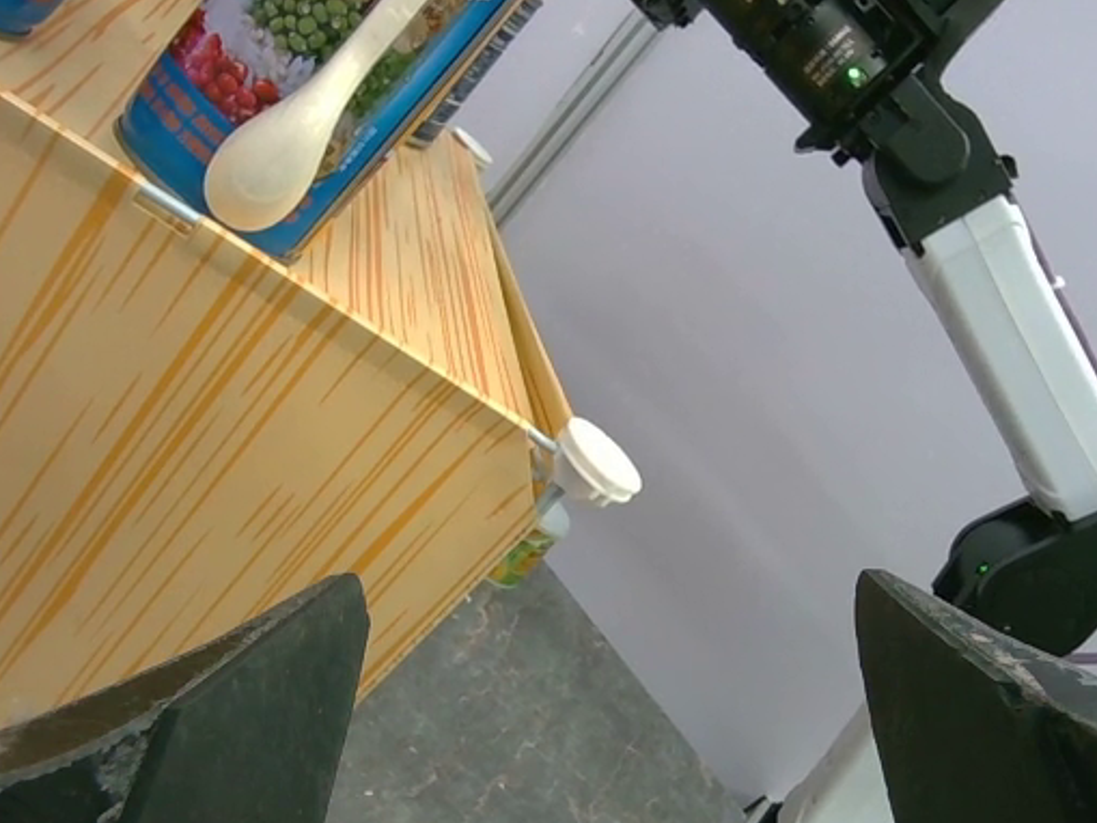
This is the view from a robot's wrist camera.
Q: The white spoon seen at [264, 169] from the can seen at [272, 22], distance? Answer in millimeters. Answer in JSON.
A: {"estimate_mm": 39}
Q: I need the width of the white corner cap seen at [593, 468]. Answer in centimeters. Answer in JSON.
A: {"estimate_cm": 3.2}
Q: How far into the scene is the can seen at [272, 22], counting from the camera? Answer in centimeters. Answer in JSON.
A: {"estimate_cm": 22.6}
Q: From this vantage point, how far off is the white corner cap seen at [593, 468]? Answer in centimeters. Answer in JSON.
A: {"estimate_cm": 28.8}
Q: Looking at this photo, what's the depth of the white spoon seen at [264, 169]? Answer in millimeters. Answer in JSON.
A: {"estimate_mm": 229}
